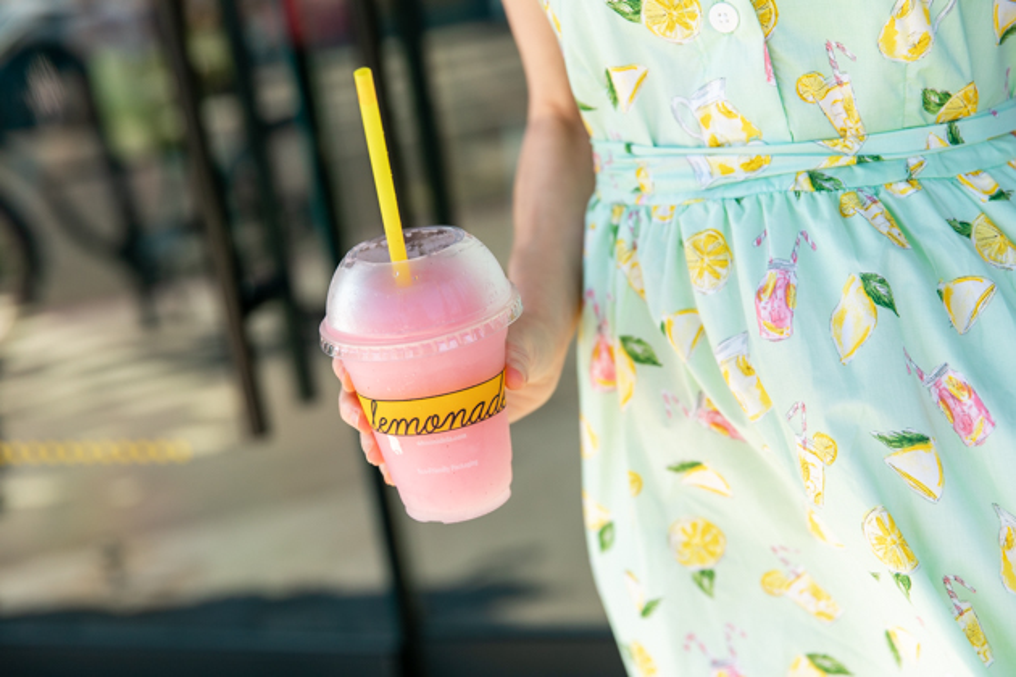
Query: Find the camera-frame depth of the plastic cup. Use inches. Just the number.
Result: 26.4
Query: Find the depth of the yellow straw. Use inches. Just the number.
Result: 26.3
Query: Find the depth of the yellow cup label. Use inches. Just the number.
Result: 26.5
